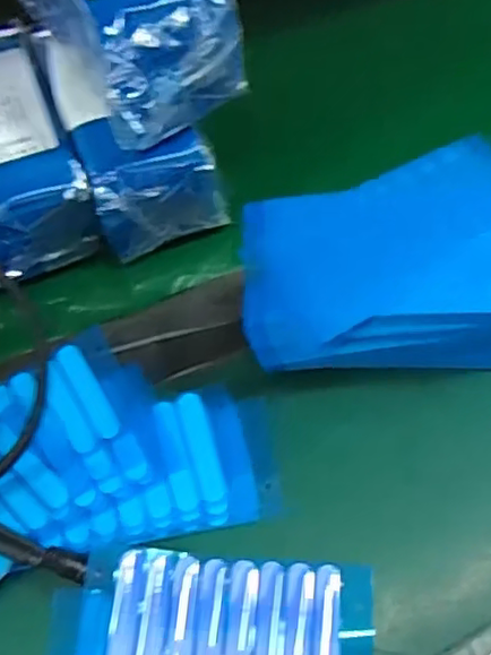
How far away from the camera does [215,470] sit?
311mm

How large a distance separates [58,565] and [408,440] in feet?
0.540

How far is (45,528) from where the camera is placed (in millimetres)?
300

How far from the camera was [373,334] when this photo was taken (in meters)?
0.291

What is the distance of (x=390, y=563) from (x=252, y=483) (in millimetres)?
72

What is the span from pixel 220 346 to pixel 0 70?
0.177 meters

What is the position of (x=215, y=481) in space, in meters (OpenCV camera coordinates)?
(-0.013, 0.068, 0.309)

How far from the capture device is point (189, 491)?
0.308 m

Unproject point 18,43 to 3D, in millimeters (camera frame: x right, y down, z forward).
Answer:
(-117, -146, 378)

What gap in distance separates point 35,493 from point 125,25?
19.5cm

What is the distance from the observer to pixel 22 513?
0.991 feet

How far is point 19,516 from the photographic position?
301 mm

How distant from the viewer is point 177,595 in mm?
298

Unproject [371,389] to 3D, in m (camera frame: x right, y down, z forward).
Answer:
(0.061, 0.030, 0.340)

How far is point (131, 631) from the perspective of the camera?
28.7 cm

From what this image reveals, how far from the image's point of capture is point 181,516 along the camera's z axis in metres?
0.305

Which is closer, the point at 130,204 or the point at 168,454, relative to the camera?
the point at 168,454

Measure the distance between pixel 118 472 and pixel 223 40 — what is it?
190 mm

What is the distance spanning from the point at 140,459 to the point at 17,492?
5.4 centimetres

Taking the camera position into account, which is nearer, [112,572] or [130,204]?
[112,572]
